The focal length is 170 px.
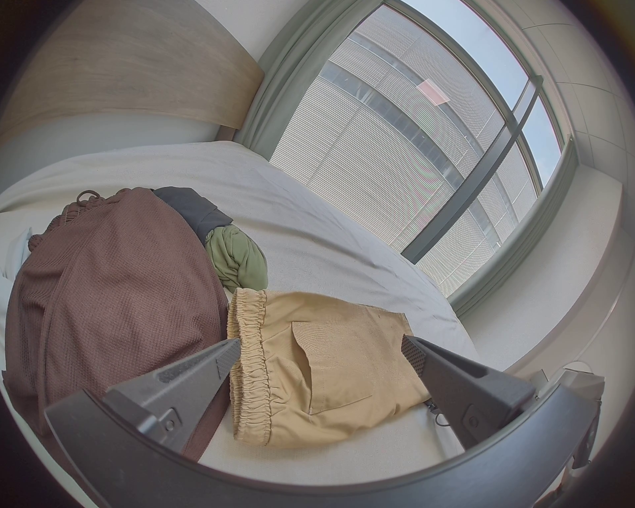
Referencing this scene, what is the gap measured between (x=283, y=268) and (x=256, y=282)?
0.10 metres

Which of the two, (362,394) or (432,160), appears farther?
(432,160)

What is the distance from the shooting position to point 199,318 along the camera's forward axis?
0.489ft

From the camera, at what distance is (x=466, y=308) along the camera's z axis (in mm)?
1413

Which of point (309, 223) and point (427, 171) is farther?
point (427, 171)

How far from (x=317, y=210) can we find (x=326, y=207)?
0.16 meters

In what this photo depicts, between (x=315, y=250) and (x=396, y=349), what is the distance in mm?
309

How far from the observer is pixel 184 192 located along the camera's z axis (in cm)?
23.6

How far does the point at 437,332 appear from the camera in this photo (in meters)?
0.56

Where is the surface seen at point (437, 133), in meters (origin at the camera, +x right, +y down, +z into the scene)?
(0.875, -0.882, 0.933)

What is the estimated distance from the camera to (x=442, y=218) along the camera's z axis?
1199 millimetres

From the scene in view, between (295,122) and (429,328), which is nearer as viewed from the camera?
(429,328)

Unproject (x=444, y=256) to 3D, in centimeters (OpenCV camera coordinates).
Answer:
(115.4, 2.2, 133.9)

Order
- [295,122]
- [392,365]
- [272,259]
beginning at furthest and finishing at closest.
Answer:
[295,122] → [272,259] → [392,365]

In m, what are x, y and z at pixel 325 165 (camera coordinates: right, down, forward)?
(0.053, -0.606, 1.103)

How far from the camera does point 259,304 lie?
17.2 cm

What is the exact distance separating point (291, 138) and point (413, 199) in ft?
3.29

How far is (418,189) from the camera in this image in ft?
3.83

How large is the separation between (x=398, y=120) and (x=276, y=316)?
1.36 meters

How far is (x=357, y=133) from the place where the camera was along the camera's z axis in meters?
0.99

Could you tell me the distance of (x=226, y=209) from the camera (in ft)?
1.17

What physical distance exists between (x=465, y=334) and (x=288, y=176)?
149.4cm

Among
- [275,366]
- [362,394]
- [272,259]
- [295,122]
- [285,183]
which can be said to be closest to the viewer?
[275,366]
